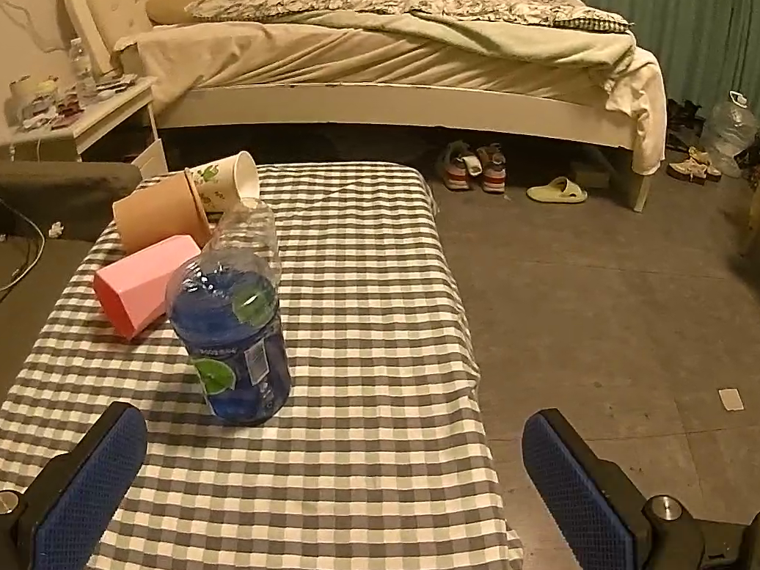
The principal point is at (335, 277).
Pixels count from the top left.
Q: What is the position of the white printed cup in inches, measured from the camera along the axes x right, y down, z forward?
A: [-4.7, -4.1, 18.9]
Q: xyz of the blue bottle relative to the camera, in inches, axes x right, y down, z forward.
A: [-2.3, 1.4, 10.3]
